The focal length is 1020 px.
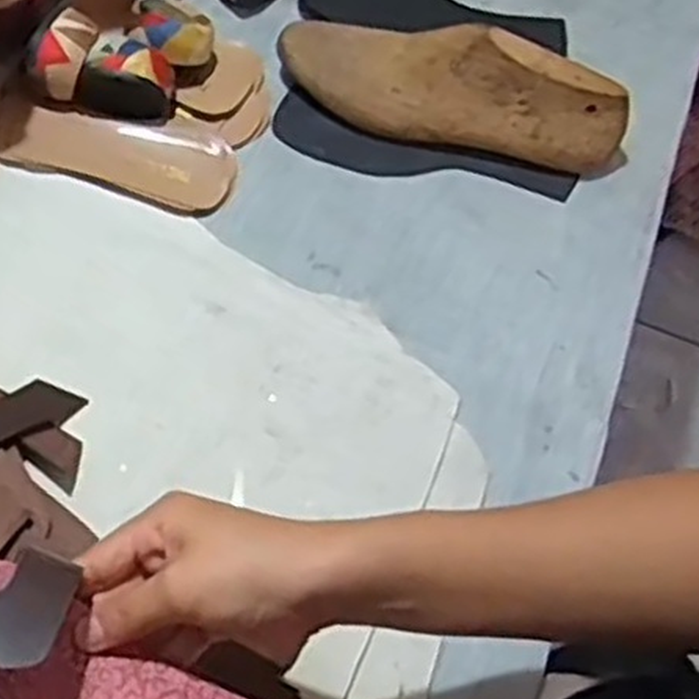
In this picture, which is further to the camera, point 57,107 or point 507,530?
point 57,107

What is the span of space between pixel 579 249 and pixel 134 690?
0.410 metres

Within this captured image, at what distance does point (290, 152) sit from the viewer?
704mm

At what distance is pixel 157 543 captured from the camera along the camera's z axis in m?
0.437

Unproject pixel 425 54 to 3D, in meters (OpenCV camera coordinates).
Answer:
(0.050, -0.196, 0.671)

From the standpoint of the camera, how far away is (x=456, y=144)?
0.711 metres

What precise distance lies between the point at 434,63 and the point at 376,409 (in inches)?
9.15

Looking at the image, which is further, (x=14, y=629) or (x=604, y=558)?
(x=604, y=558)

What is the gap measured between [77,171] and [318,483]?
0.860ft

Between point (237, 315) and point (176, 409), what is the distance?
0.072m

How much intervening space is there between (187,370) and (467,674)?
0.753 ft

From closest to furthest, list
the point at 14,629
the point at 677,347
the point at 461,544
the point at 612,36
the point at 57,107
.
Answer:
the point at 14,629 < the point at 461,544 < the point at 57,107 < the point at 612,36 < the point at 677,347

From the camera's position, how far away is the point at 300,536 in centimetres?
43.5

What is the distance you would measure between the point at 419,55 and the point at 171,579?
402 mm

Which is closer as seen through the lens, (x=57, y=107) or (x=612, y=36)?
(x=57, y=107)

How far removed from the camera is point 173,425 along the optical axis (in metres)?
0.613

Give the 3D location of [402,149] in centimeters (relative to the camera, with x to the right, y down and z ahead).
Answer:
(3.6, -14.0, 71.3)

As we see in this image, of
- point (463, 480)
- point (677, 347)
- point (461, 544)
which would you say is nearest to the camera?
point (461, 544)

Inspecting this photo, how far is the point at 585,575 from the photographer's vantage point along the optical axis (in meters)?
0.440

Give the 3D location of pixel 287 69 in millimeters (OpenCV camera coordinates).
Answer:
(-44, -199, 712)

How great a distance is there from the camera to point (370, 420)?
0.624m

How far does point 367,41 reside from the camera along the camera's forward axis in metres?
0.701

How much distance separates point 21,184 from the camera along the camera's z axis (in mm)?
659
